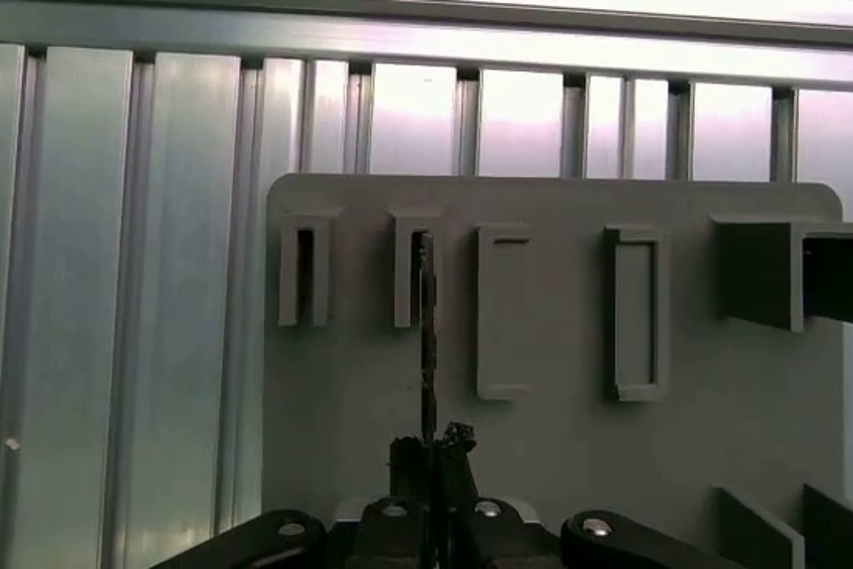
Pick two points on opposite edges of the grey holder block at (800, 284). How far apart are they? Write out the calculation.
Actual size ≈ 3.3 cm
Edge pixels: (800, 221), (800, 331)
Apparent size = 331 − 221 = 110 px
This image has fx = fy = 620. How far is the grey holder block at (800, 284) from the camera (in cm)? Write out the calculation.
Distance = focal length × actual size / apparent size = 620 × 3.3 / 110 = 18.6 cm
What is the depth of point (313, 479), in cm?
21.4
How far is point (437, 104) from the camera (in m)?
0.224
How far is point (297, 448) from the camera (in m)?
0.215
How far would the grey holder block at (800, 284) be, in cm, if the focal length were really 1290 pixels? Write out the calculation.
Distance = focal length × actual size / apparent size = 1290 × 3.3 / 110 = 38.7 cm
